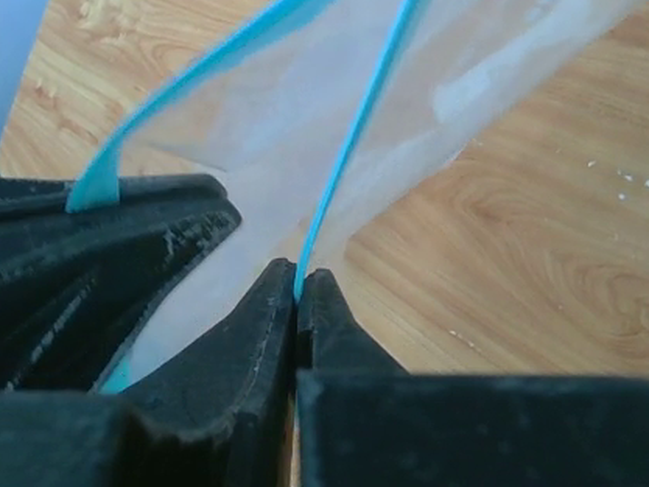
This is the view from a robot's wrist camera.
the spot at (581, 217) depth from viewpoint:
26.6 centimetres
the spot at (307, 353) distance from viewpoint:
9.5 centimetres
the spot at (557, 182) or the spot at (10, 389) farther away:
The spot at (557, 182)
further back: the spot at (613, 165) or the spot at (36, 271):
The spot at (613, 165)
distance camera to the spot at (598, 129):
26.3 centimetres
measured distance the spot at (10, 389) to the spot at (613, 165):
22.2 centimetres
